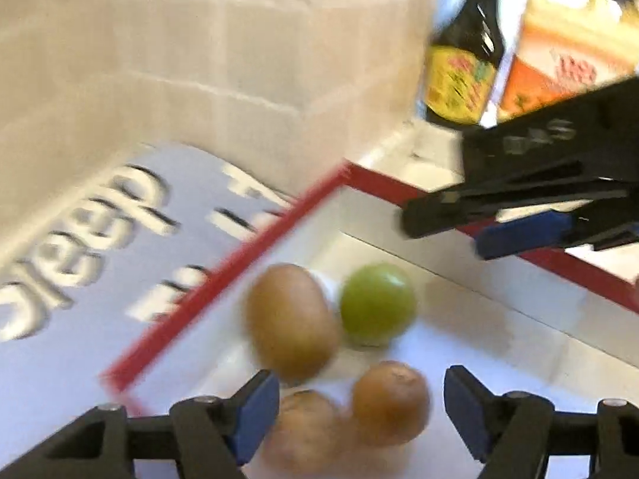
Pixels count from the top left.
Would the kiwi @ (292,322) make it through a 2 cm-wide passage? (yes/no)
no
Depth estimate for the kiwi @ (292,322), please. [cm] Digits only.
23.5
